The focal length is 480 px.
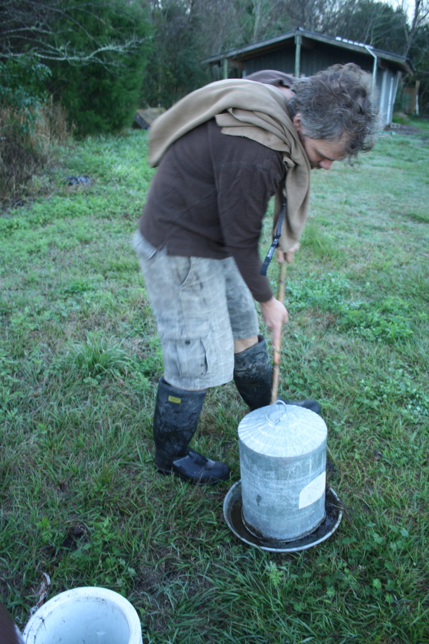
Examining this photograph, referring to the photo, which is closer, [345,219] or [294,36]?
[345,219]

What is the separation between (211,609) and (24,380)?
181 centimetres

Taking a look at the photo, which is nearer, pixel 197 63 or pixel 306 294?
pixel 306 294

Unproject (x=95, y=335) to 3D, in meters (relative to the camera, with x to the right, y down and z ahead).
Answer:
(-0.84, 0.10, 3.39)

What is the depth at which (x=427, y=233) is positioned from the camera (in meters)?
5.90

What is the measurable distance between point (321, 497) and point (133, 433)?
1.08 metres

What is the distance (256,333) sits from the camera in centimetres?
236

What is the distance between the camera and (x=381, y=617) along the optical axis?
1.70 meters

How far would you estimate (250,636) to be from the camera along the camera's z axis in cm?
164

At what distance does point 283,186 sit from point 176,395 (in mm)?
958

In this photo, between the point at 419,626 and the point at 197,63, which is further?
the point at 197,63

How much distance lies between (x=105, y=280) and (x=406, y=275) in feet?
9.19

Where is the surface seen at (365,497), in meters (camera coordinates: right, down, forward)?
(0.68, 0.79, 2.15)

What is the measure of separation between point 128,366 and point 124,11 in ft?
36.6

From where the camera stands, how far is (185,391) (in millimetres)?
2023

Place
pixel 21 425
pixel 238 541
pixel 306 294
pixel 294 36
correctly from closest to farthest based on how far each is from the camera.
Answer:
pixel 238 541 < pixel 21 425 < pixel 306 294 < pixel 294 36

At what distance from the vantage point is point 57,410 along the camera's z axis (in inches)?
106

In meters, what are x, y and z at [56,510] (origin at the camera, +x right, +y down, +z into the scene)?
(-0.70, 0.84, 2.11)

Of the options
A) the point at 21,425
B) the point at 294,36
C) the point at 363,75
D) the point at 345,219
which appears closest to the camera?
the point at 363,75

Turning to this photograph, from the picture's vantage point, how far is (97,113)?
38.1ft

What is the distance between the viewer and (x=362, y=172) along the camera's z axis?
10.8 meters

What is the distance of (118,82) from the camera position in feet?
37.7

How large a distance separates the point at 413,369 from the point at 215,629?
201 cm
